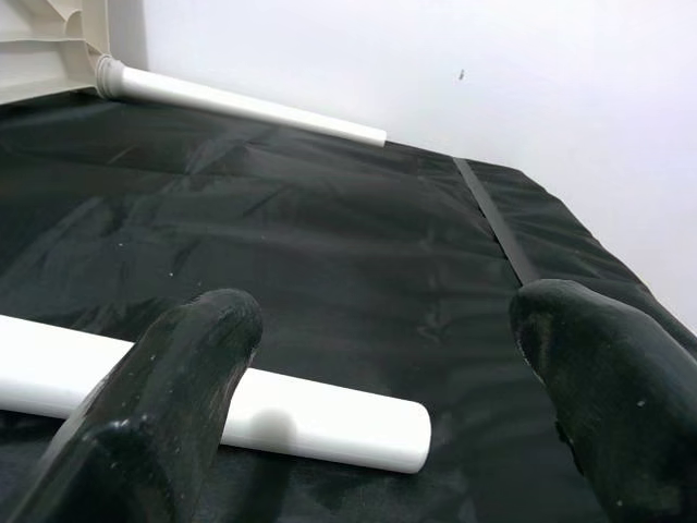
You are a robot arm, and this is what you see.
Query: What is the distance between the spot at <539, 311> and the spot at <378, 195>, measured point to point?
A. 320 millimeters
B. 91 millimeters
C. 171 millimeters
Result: A
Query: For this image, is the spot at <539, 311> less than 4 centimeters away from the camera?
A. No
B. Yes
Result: A
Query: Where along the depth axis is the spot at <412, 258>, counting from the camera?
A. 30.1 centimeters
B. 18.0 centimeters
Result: A
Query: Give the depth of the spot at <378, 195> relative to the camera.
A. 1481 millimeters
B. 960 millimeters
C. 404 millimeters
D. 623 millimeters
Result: C
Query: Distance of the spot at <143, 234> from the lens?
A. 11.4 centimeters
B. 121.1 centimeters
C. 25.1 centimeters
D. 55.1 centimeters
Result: C
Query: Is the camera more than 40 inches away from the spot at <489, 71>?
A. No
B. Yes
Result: A
